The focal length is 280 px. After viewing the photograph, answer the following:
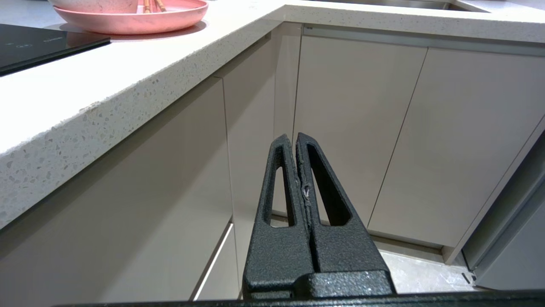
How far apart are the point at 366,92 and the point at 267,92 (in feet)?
0.91

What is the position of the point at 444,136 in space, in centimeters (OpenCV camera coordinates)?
(48.6, -5.9, 76.7)

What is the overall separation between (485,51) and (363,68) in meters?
0.27

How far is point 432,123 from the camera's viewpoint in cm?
75.4

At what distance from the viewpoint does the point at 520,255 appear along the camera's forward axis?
85.3 cm

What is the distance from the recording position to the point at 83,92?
0.20 meters

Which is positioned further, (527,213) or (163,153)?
(527,213)

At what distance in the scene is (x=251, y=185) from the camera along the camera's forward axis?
71.9 centimetres

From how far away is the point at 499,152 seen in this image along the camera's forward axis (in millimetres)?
754

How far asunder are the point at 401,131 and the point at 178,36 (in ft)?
2.19

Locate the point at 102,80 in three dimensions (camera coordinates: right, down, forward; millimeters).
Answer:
(-134, -61, 218)

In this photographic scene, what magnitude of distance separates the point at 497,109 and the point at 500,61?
12.8 centimetres

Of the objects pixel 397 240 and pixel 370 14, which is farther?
pixel 397 240

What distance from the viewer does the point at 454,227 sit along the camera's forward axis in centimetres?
94.9

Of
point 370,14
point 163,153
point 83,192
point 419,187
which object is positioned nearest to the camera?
point 83,192

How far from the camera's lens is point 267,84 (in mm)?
686

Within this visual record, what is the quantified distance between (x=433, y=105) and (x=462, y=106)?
0.225 ft

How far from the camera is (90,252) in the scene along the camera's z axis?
0.23 m

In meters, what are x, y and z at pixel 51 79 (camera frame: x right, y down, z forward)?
(-0.173, -0.061, 0.215)

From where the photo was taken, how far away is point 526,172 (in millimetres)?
771

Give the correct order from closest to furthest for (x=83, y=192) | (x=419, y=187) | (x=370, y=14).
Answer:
(x=83, y=192) → (x=370, y=14) → (x=419, y=187)

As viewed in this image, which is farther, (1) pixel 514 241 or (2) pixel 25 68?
(1) pixel 514 241

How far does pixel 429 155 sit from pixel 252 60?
603 millimetres
